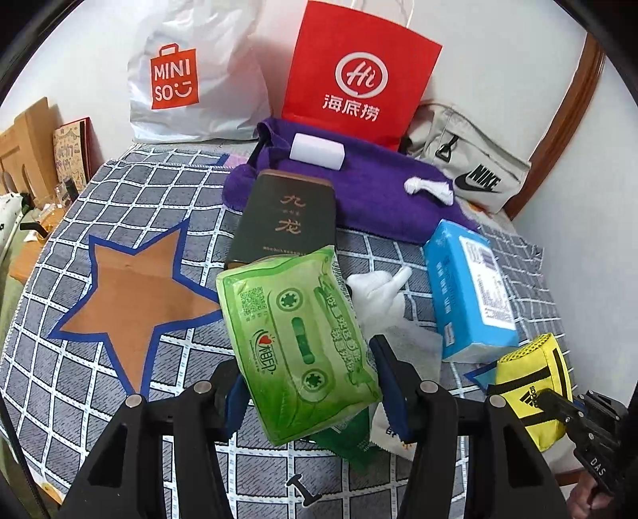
- Of the spot at [235, 325] and the spot at [137, 260], which sits deeper in the scene?
- The spot at [137, 260] is further.
- Tell me if the spot at [297, 477] is nearer to the camera than 30 cm. (Y/N)
- Y
- Determine whether the spot at [219, 111] or the spot at [369, 363] is closer to the camera.
- The spot at [369, 363] is closer.
- nearer the camera? the spot at [112, 317] or the spot at [318, 81]
- That's the spot at [112, 317].
- Distance from the spot at [219, 111] to the spot at [235, 325]?
- They're about 34.5 cm apart.
